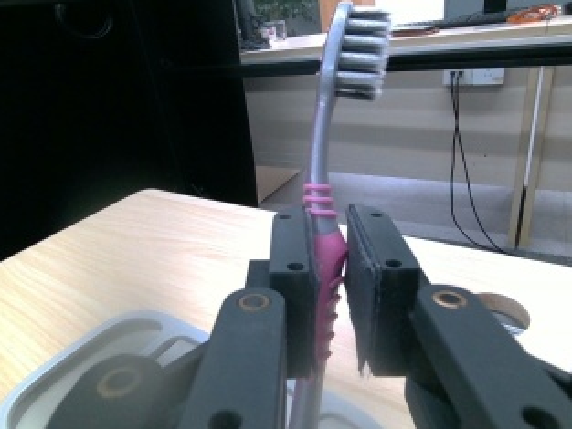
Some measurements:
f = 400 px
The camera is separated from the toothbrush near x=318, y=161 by 11 centimetres.
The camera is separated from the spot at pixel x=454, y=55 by 91 centimetres.
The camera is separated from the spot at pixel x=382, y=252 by 8 centimetres.
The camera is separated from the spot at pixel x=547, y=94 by 116 centimetres.
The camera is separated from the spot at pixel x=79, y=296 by 42 centimetres.
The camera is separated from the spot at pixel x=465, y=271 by 36 centimetres.
